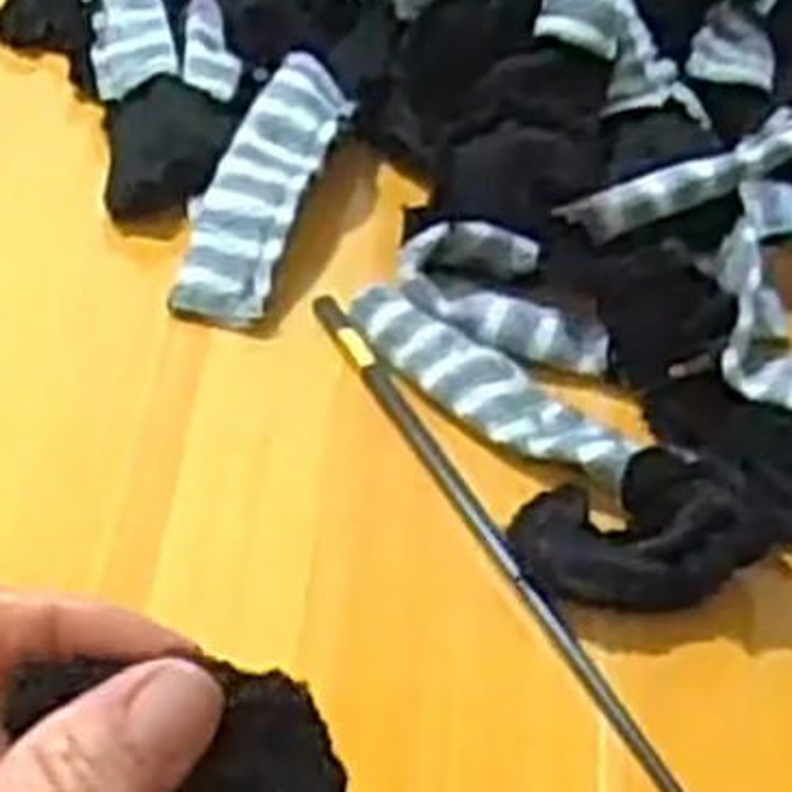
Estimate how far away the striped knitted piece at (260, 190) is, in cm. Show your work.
Edge pixels: (314, 58), (200, 321)
Actual span ≈ 10.3 cm
Span in the image = √((314 − 200)² + (321 − 58)²) = 287 px
Focal length ≈ 1620 px
Depth = focal length × actual span / span in the image = 1620 × 10.3 / 287 = 58.1 cm
